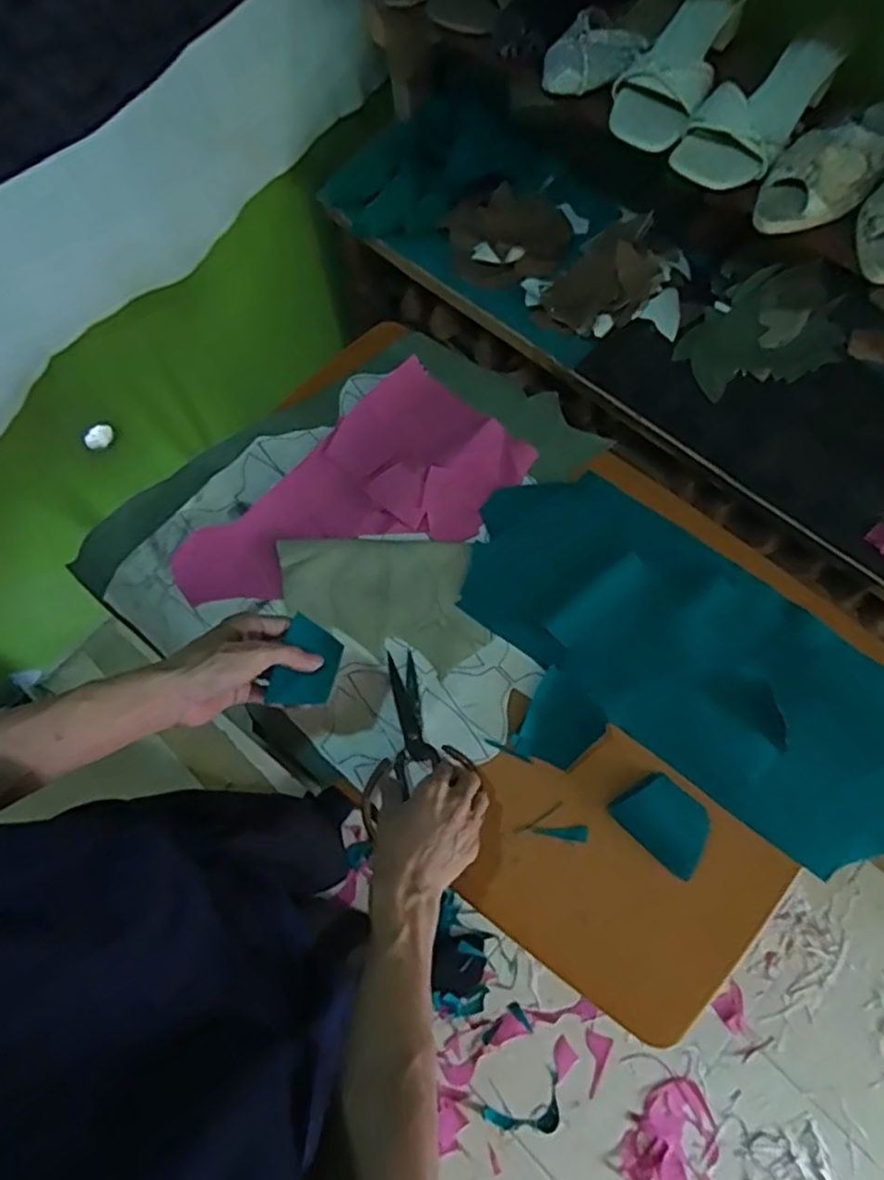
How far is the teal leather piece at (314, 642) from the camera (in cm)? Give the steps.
Edge pixels: (312, 621), (271, 706)
Real size ≈ 8.2 cm
Size in the image = √((312 - 271)² + (706 - 621)²) = 94 px
Focal length ≈ 690 px
Depth = focal length × real size / size in the image = 690 × 8.2 / 94 = 60.2 cm
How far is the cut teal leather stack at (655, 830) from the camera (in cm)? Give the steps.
Edge pixels: (613, 799), (694, 872)
Real size ≈ 10.5 cm
Size in the image = √((694 - 613)² + (872 - 799)²) = 109 px
Depth = focal length × real size / size in the image = 690 × 10.5 / 109 = 66.5 cm
